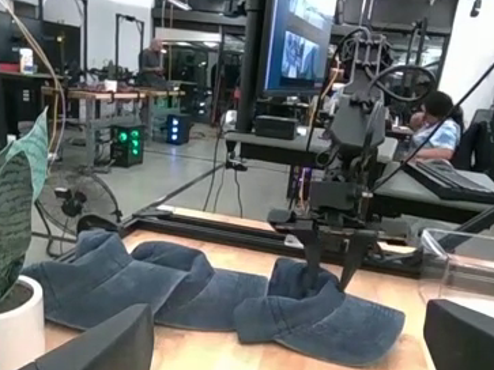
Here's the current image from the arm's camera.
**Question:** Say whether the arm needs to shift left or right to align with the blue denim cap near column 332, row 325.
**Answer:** Right!

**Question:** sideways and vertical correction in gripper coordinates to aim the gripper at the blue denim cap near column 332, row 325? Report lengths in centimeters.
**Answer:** Go 9.1 centimeters to the right and 21.3 centimeters down.

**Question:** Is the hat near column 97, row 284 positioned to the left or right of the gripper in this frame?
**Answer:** Left, I think.

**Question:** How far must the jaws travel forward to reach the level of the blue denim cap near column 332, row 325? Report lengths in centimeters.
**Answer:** Around 35.1 centimeters to go.

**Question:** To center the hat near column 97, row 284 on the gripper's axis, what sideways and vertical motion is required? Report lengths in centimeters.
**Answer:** The in-plane displacement from the gripper axis to the hat near column 97, row 284 amounts to 18.1 centimeters to the left and 16.7 centimeters down.

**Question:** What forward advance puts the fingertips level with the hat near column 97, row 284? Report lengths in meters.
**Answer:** The hat near column 97, row 284 is 0.362 meters ahead.

